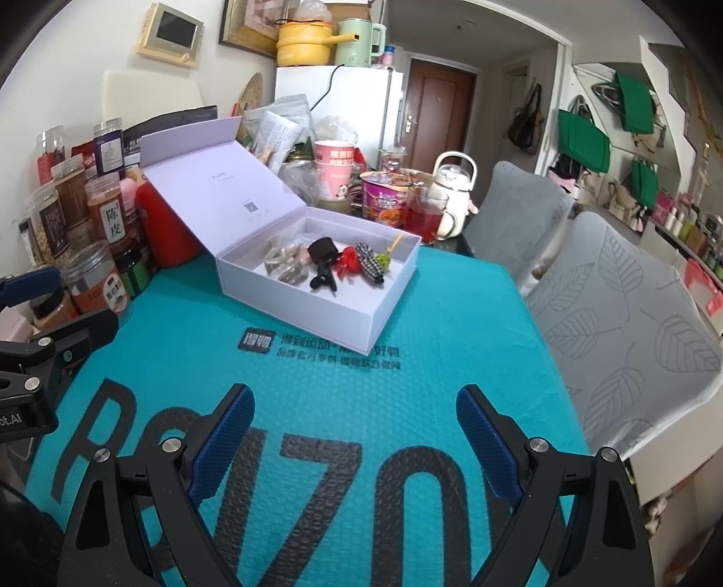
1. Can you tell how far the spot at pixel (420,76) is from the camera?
Estimated at 2679 millimeters.
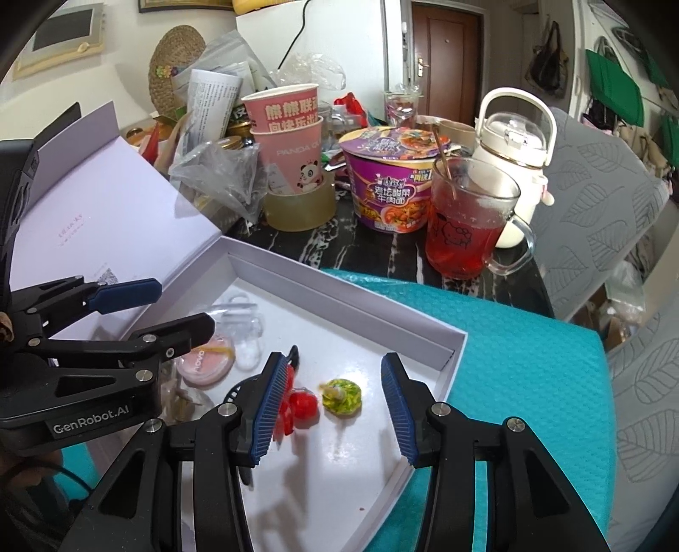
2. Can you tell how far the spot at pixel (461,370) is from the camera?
Estimated at 183 millimeters.
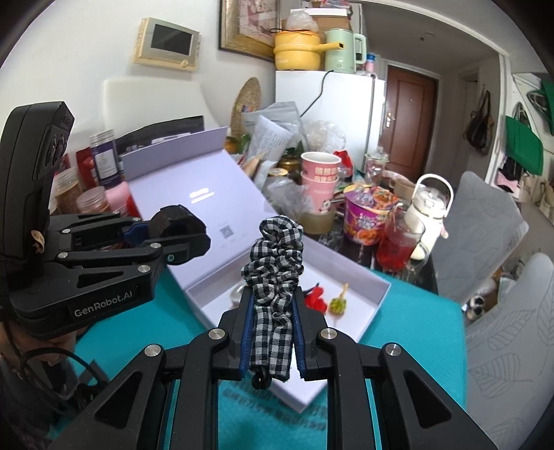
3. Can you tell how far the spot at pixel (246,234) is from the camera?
Estimated at 360 millimeters.
